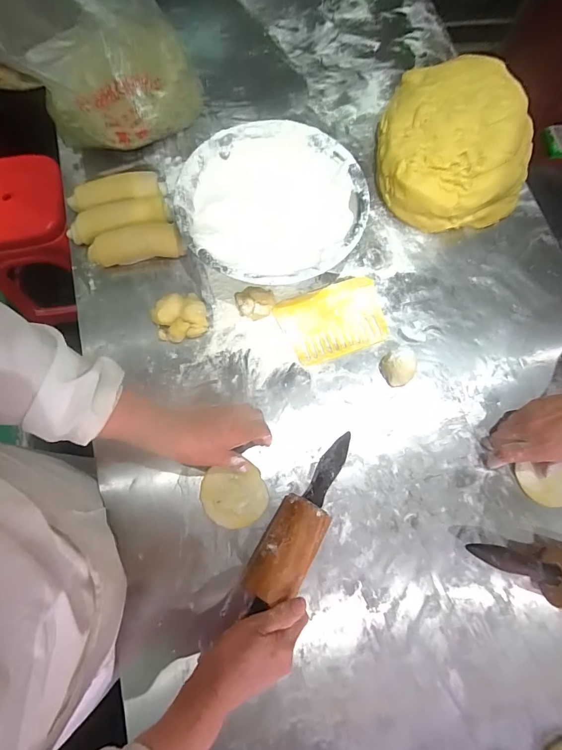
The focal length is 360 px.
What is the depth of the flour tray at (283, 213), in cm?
57.6
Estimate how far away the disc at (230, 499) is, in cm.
49.1
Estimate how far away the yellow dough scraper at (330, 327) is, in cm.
57.0
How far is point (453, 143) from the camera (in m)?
0.548
